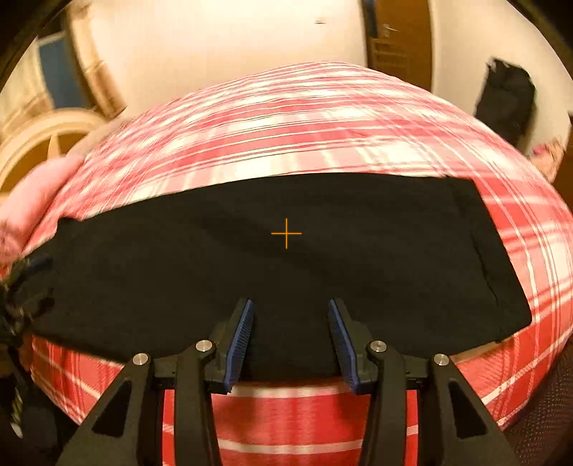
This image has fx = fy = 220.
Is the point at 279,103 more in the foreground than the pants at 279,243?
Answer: Nope.
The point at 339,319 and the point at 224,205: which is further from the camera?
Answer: The point at 224,205.
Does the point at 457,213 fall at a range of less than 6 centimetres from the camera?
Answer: Nope.
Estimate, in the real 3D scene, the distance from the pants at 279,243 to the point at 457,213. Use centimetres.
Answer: About 14.6 centimetres.
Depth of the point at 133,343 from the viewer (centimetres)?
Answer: About 11.8 centimetres.
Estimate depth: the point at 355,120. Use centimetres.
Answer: About 27.8 centimetres.
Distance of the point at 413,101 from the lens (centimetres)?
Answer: About 34.1 centimetres.
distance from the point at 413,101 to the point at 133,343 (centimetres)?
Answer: About 58.3 centimetres.
